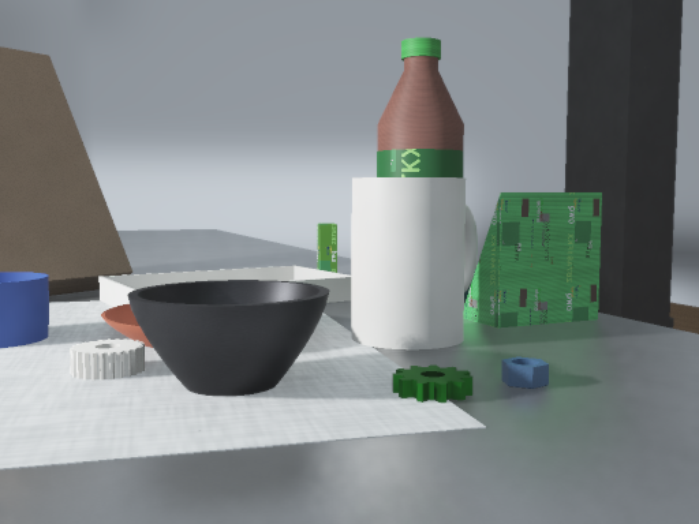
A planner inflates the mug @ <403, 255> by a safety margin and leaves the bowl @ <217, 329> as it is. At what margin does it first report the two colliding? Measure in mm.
64 mm.
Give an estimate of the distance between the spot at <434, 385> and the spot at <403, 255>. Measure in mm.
115 mm.
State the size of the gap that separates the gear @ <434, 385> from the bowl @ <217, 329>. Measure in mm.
41 mm.
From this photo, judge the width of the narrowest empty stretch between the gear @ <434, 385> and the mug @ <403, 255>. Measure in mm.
72 mm.
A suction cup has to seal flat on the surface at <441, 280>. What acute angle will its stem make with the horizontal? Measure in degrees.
0°.
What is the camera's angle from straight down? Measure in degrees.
85°.
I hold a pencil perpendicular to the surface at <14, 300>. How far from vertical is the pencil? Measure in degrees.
89°.
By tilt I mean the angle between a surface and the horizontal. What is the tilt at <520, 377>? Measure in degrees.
90°.
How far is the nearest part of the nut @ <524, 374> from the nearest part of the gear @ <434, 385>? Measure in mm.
20 mm.
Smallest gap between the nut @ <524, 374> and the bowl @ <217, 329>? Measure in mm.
89 mm.
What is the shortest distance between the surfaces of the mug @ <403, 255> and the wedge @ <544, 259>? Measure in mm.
7 mm.
